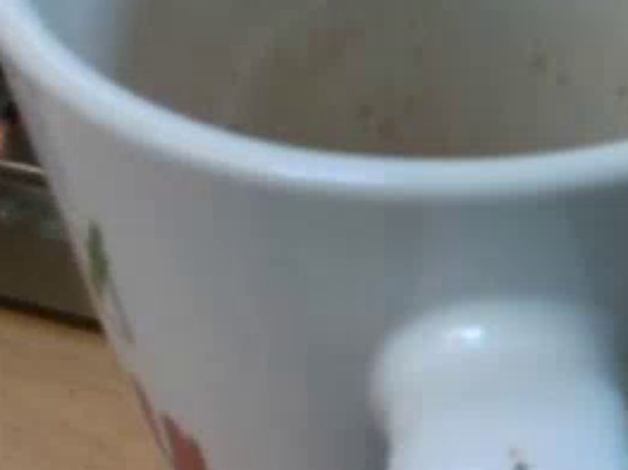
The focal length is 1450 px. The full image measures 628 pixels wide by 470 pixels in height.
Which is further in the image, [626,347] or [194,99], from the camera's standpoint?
[194,99]

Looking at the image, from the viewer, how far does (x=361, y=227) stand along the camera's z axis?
0.334 ft

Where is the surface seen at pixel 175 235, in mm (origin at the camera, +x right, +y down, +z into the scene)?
(-10, 0, 111)

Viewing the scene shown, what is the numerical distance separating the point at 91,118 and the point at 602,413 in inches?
1.67

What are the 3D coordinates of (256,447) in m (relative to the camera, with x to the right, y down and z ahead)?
(-0.005, 0.018, 0.127)

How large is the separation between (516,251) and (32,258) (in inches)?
11.97

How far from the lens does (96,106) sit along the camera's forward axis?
0.108 m

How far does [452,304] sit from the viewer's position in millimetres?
105

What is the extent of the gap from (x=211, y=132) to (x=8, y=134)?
0.299 metres

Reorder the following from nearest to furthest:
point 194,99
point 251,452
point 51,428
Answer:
point 251,452 < point 194,99 < point 51,428

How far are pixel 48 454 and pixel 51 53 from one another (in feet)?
0.975

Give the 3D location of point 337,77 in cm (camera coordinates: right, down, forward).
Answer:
(0.3, -1.9, 17.3)

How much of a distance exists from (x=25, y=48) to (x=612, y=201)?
0.046 m

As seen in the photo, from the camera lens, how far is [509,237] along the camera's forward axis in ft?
0.329

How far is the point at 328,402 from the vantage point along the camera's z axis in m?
0.116

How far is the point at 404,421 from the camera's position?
0.338 feet

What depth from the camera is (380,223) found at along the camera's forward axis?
10.1cm

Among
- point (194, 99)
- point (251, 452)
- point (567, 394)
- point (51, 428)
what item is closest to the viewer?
point (567, 394)

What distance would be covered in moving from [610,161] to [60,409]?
32.4 cm

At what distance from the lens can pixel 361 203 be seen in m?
0.101

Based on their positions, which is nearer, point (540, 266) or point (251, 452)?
point (540, 266)

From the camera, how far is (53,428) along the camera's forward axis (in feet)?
1.320
